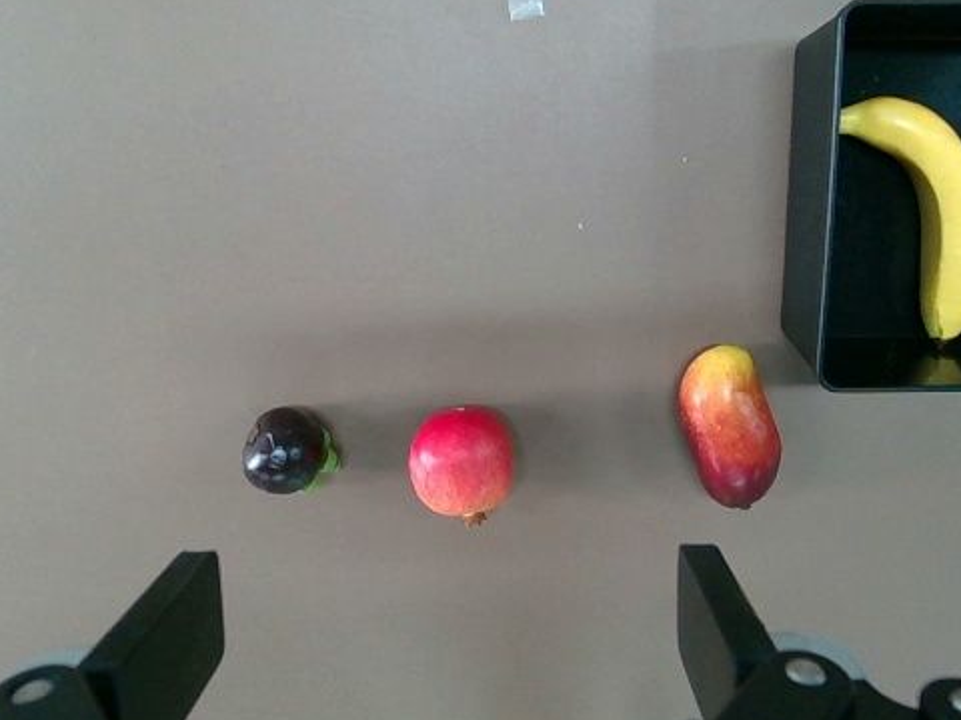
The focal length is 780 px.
(1) how far is the hand from the red fruit at pixel <463, 455> at the finger tips
Tell me briefly.
Solution: Around 380 millimeters, I'd say.
